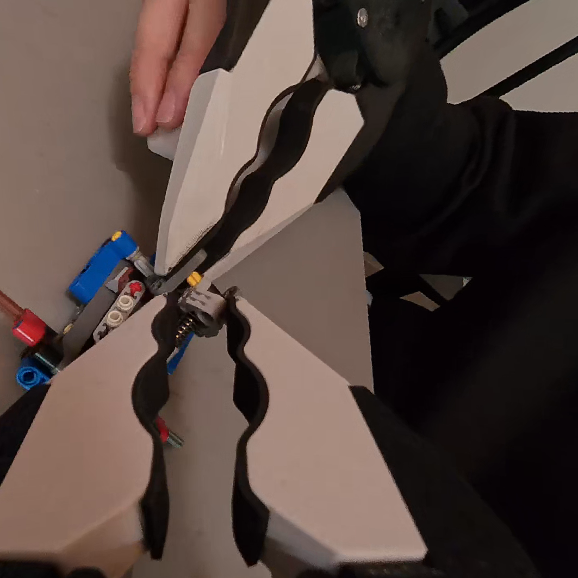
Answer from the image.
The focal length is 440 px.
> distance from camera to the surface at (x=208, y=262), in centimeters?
Approx. 15.3 cm.
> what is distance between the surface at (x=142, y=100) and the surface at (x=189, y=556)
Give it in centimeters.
Approx. 18.9 cm.
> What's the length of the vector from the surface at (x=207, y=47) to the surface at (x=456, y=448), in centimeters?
Approx. 29.2 cm.
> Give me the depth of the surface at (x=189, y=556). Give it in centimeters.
Approx. 17.3 cm.
